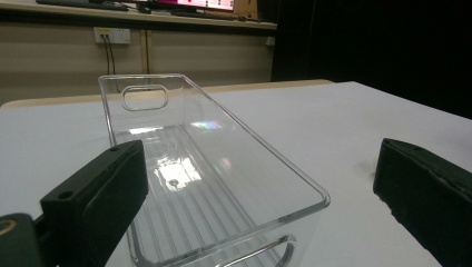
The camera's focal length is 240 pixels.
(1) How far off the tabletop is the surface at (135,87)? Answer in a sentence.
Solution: Relative to the tabletop, the height of the surface at (135,87) is 2 in.
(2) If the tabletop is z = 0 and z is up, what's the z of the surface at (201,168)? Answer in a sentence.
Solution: The surface at (201,168) is 0 in above the tabletop.
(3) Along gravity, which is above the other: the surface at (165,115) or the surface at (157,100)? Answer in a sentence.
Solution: The one that's higher is the surface at (157,100).
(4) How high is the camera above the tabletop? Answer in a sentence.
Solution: The camera is 6 in above the tabletop.
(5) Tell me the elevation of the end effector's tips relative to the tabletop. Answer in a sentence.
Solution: The tool tip's height over the tabletop is 4 in.
